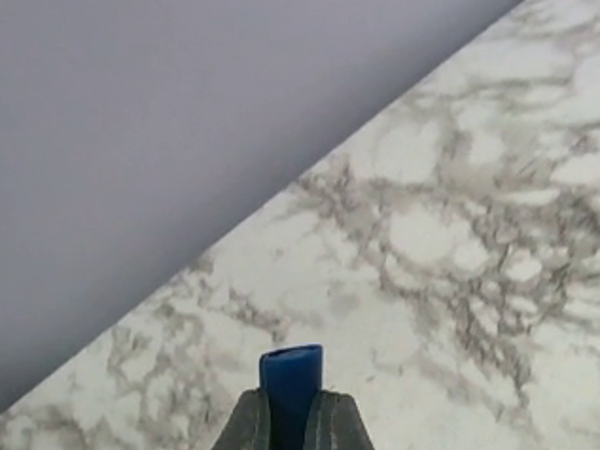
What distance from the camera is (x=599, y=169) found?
49.8cm

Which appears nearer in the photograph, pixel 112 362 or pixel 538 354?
pixel 538 354

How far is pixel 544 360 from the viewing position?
15.42 inches

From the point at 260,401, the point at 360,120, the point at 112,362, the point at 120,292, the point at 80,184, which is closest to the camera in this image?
the point at 260,401

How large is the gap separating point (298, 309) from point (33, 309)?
0.262 metres

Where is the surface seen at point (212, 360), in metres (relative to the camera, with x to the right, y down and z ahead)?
(-0.063, 0.099, 0.540)

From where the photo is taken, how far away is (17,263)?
641mm

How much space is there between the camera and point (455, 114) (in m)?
0.652

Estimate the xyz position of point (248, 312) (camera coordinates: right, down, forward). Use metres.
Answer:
(-0.038, 0.068, 0.566)

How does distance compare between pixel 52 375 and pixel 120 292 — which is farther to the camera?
pixel 120 292

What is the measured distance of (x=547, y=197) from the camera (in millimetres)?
501

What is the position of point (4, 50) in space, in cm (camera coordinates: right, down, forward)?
(-22.3, -13.1, 59.3)

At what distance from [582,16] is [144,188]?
420 mm

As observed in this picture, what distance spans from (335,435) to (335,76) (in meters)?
0.641

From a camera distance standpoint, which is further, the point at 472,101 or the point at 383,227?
the point at 472,101

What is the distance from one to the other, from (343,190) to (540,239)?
21.0cm

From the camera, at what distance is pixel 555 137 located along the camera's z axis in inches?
21.76

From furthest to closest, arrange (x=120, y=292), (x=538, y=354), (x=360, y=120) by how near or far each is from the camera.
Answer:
1. (x=360, y=120)
2. (x=120, y=292)
3. (x=538, y=354)

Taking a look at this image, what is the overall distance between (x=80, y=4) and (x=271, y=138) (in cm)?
20.1

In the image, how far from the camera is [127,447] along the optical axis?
50.9cm

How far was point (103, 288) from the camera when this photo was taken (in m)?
0.680

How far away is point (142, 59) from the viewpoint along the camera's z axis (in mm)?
642

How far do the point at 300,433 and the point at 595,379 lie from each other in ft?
0.930
